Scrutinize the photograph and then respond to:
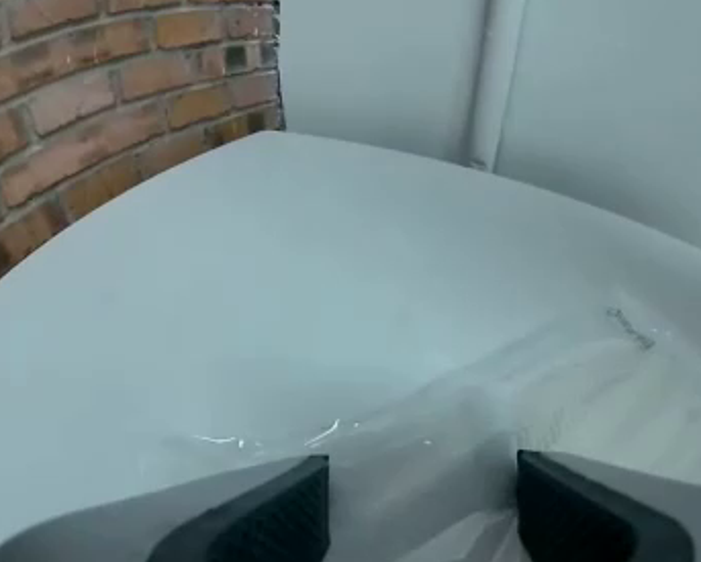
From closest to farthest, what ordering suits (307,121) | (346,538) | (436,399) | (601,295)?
(346,538), (436,399), (601,295), (307,121)

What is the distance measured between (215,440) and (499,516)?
13.1cm

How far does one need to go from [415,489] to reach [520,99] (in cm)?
47.8

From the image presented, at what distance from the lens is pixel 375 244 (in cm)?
25.4

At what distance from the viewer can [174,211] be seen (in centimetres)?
32.1

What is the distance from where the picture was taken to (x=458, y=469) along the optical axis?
0.323 ft

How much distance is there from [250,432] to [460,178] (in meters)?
0.352

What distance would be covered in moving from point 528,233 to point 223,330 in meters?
0.268

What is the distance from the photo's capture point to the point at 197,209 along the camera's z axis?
1.049 ft

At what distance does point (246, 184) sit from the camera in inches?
14.08

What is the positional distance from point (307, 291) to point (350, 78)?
444 millimetres

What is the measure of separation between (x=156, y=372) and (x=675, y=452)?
10.95 inches

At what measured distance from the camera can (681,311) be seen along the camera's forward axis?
0.561 feet

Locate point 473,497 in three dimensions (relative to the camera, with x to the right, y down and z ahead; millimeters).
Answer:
(42, 81, 92)

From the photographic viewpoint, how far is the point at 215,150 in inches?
18.65

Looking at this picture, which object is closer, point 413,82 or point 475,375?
point 475,375

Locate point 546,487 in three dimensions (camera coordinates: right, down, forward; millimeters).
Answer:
(48, 53, 58)

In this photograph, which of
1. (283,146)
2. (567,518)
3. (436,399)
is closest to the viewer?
(567,518)

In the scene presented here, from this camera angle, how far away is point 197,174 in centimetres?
39.9

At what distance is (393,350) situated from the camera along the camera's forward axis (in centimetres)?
17.1

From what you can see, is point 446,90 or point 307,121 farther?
point 307,121

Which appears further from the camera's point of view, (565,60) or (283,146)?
(283,146)

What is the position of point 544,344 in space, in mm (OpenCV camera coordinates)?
(92, 30, 127)
